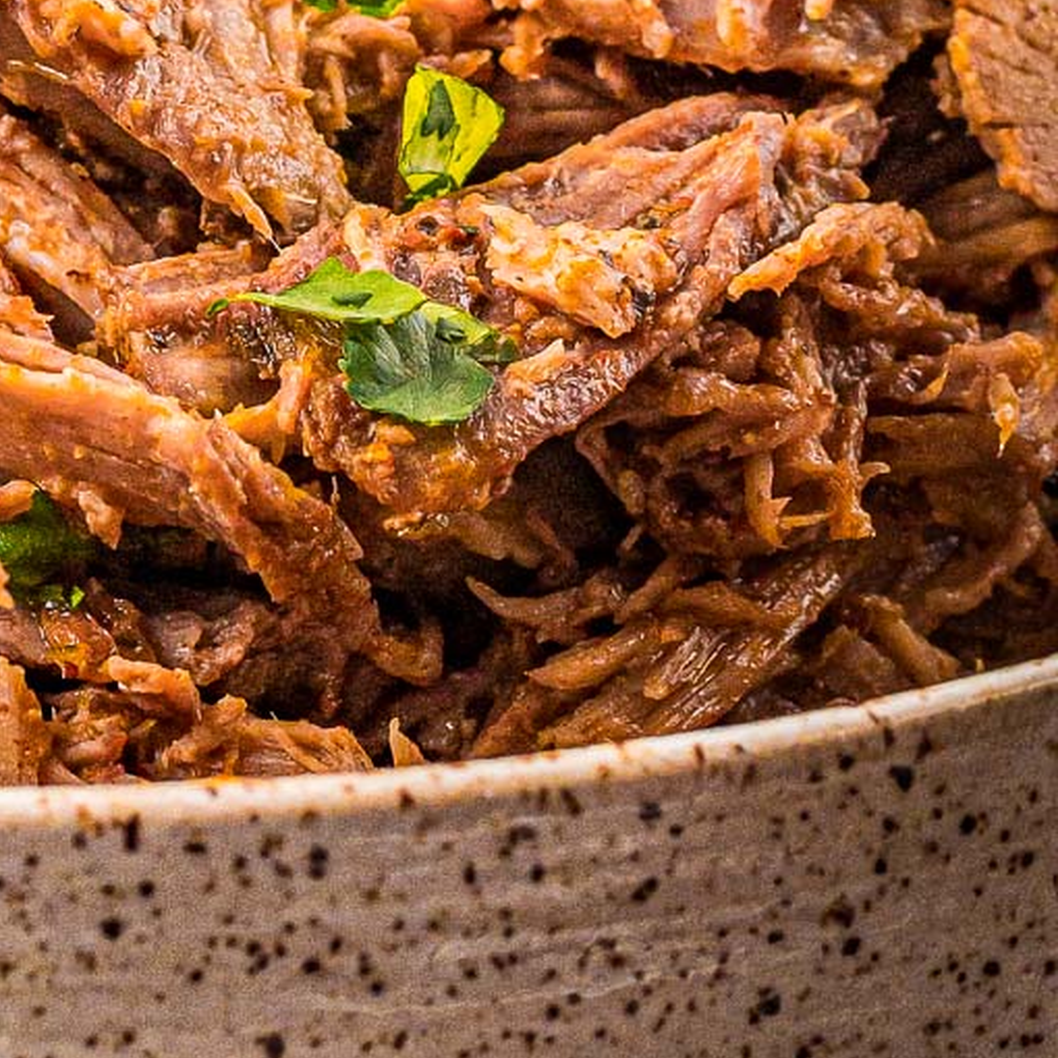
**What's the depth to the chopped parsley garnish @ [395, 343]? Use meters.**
Looks like 0.559 meters.

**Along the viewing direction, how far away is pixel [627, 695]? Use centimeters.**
Close to 55.9 centimeters.

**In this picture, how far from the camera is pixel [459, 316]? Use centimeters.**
I'd estimate 56.0 centimeters.

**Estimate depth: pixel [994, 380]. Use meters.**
Pixel [994, 380] sits about 0.571 meters away.

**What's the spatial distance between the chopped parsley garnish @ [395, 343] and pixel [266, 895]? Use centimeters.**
Estimated: 5.5 centimeters.

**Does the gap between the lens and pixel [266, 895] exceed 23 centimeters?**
yes

